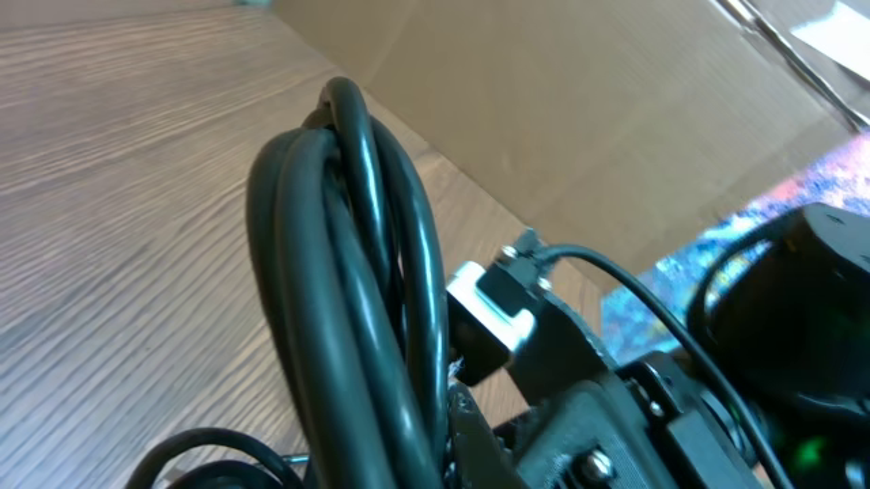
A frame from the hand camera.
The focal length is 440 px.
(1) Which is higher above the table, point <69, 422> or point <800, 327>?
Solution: point <800, 327>
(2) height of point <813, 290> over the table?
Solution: 338 millimetres
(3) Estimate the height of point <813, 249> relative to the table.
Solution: 347 millimetres
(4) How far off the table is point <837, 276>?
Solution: 346 millimetres
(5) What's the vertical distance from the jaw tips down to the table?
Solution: 286 millimetres
